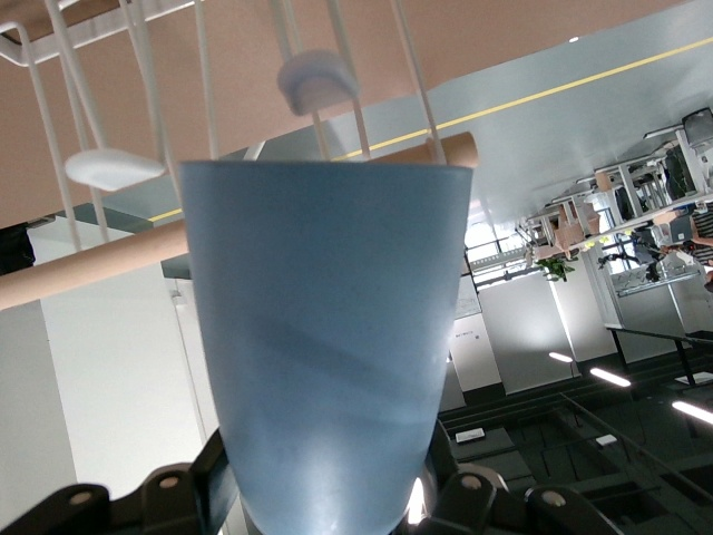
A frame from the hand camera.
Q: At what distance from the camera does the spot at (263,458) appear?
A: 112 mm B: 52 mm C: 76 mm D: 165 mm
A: A: 112 mm
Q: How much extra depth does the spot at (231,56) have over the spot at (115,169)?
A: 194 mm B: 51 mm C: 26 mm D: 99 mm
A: A: 194 mm
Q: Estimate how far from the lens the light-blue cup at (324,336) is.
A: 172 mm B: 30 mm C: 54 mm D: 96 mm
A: D: 96 mm
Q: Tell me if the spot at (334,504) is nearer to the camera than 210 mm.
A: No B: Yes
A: B: Yes
